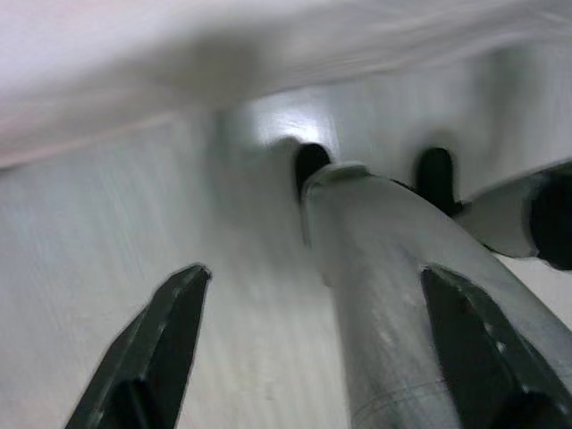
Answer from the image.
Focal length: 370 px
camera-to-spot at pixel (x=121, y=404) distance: 66 mm.
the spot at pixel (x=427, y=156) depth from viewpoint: 593 mm.
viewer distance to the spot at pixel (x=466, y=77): 585 mm.
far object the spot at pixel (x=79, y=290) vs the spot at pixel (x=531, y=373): The spot at pixel (x=79, y=290).
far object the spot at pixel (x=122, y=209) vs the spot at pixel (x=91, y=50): The spot at pixel (x=122, y=209).
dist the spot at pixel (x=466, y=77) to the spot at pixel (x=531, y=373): 622 mm.
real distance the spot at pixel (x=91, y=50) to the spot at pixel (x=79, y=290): 579 mm.
